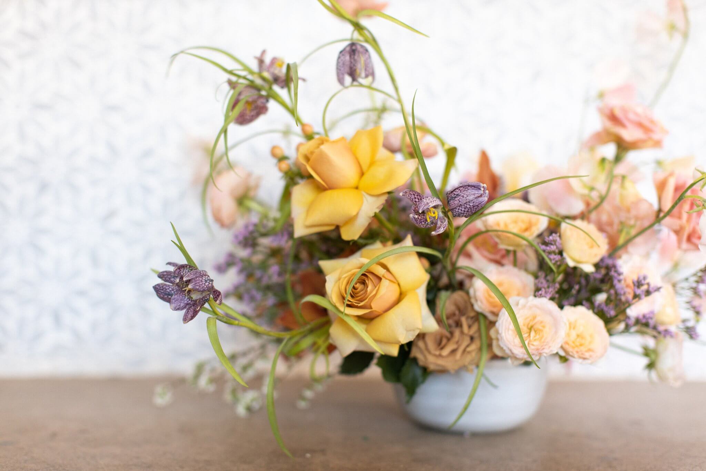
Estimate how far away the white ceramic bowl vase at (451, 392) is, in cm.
61.1
